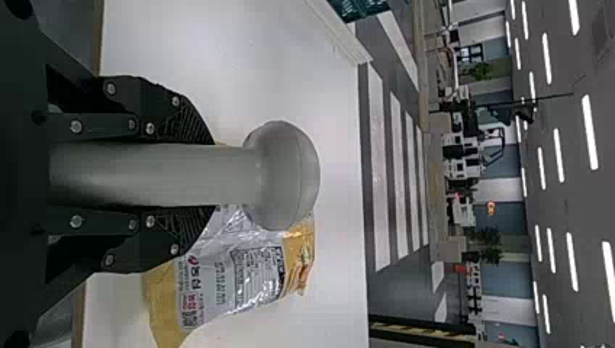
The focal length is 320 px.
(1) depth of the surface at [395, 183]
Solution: approx. 410.0 cm
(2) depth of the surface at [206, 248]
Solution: approx. 26.6 cm
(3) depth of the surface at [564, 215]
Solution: approx. 710.2 cm
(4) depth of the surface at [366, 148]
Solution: approx. 316.9 cm
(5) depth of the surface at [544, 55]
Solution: approx. 736.0 cm
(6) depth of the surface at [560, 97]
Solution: approx. 663.8 cm
